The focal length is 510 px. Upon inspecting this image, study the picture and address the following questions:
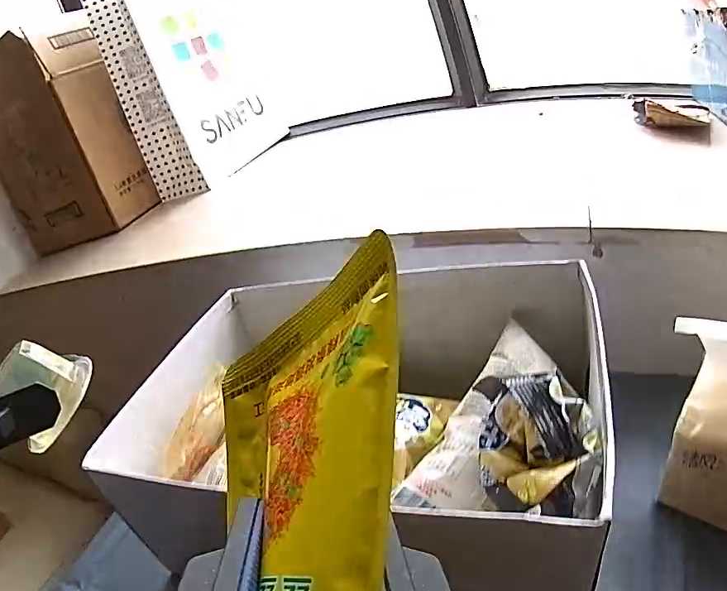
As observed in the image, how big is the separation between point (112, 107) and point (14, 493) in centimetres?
79.6

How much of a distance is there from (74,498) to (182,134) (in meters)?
0.687

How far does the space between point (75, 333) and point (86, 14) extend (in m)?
0.526

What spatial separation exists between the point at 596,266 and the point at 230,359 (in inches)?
12.00

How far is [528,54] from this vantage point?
799 mm

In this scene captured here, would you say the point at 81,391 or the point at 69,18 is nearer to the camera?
the point at 81,391

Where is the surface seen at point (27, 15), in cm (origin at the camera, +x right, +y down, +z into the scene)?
(-68.5, -65.3, 80.5)

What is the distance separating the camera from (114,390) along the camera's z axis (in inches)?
28.49

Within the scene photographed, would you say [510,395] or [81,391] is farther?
[510,395]

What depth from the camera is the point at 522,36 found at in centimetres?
78.4

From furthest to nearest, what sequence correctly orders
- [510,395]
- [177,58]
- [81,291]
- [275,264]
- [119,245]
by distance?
[177,58] > [119,245] > [81,291] > [275,264] > [510,395]

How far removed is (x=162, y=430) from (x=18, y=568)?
2.169 feet

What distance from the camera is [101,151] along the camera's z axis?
71.2 centimetres

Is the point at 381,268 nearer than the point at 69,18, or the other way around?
the point at 381,268

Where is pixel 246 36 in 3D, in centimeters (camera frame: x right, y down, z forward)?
(-21.4, -52.7, 90.9)

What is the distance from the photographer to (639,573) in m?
0.237

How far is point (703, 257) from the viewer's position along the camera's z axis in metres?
0.315

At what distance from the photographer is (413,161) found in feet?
1.965

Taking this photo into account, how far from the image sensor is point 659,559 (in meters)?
0.240

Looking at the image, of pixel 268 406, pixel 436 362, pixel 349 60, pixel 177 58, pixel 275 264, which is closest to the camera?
pixel 268 406

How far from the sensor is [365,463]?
8.9 centimetres

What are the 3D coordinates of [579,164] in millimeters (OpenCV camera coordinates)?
(218, -138, 472)

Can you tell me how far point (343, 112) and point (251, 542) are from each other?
992 mm
